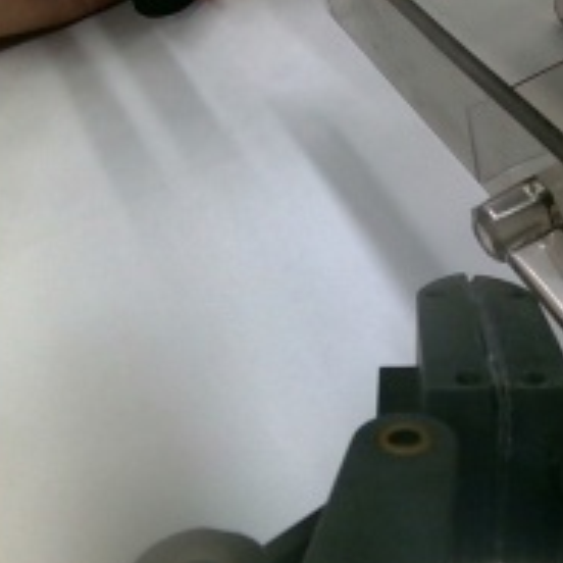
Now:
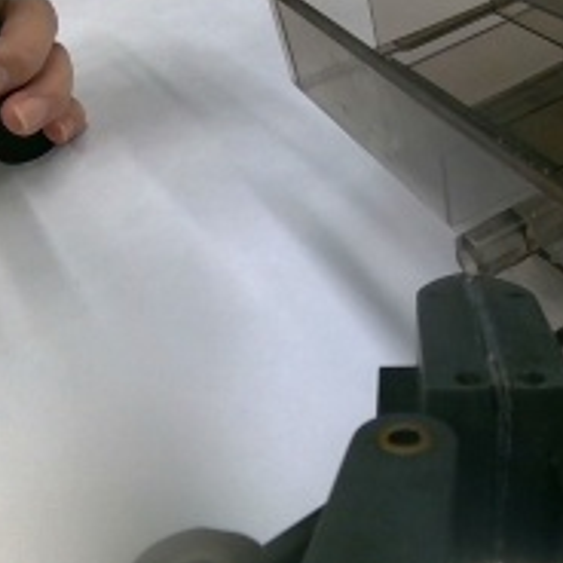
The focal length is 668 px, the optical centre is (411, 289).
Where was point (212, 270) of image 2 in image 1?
[366, 126]
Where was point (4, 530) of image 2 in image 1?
[177, 344]
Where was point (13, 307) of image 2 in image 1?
[166, 148]
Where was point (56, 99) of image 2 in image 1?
out of view
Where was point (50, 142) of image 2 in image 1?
out of view
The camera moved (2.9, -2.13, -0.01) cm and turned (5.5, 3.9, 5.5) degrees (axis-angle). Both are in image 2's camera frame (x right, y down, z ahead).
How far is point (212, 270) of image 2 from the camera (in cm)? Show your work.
Same point in image 1: (366, 126)
Lens distortion: small
Corrected for the turn = (366, 126) rotated by (-5.5, -3.9, -5.5) degrees = (309, 199)
Parallax in x = 309 - 212 = 97 px
Pixels from centre = 309 - 411 = -102 px
Depth = (focal length * move right - pixels from centre * move ahead) / parallax = (668 * 2.9 - (-102) * (-0.01)) / 97 = (1937.2 - 1.02) / 97 = 1936.18 / 97 = 20.0 cm
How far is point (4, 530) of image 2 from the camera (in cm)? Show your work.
Same point in image 1: (177, 344)
Lens distortion: small
Corrected for the turn = (177, 344) rotated by (-5.5, -3.9, -5.5) degrees = (131, 437)
Parallax in x = 131 - 4 = 127 px
Pixels from centre = 131 - 411 = -280 px
Depth = (focal length * move right - pixels from centre * move ahead) / parallax = (668 * 2.9 - (-280) * (-0.01)) / 127 = (1937.2 - 2.8) / 127 = 1934.4 / 127 = 15.2 cm
